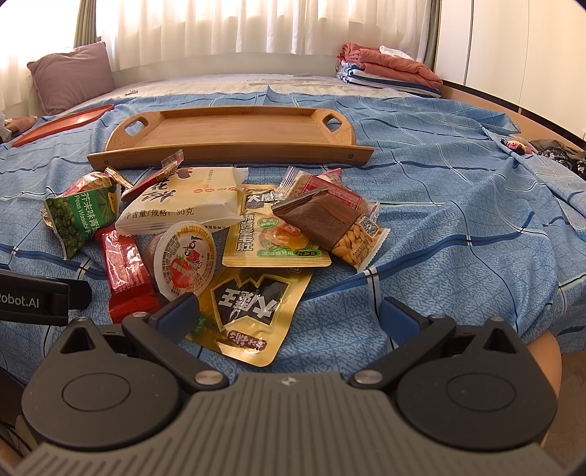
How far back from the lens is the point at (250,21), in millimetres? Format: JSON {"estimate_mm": 1269}
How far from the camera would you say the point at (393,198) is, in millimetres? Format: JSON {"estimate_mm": 249}
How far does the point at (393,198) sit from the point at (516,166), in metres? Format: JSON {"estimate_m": 0.395}
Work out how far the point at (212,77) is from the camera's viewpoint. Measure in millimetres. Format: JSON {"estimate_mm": 1315}
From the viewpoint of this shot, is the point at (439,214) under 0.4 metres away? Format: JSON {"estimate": true}
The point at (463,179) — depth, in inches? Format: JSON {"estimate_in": 12.8}
